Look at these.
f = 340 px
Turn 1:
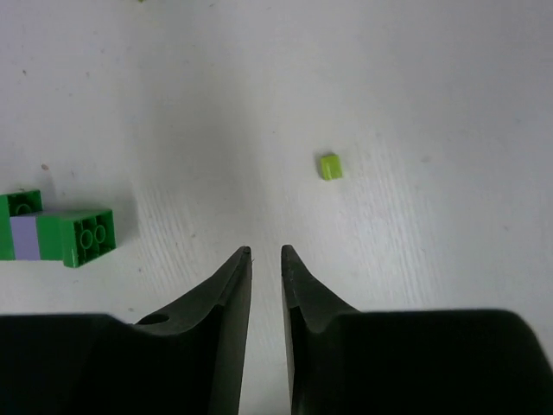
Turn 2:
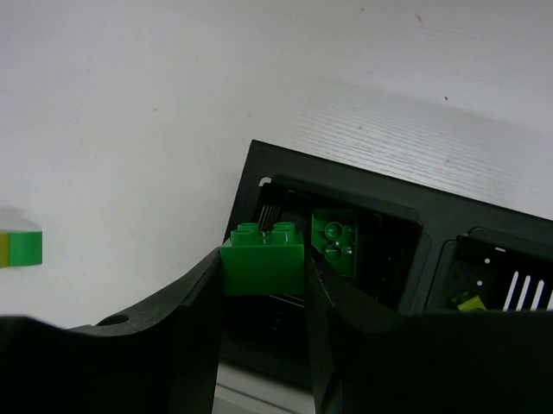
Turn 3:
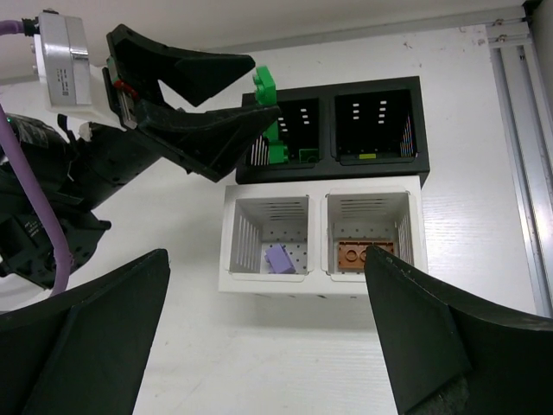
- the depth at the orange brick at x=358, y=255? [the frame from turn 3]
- The orange brick at x=358, y=255 sits about 15.6 in away.
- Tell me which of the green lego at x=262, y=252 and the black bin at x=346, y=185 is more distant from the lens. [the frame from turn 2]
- The black bin is farther.
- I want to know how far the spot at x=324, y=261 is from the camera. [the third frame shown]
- Its depth is about 12.0 in.
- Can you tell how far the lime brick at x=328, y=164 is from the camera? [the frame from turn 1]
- I'd say 9.5 in.
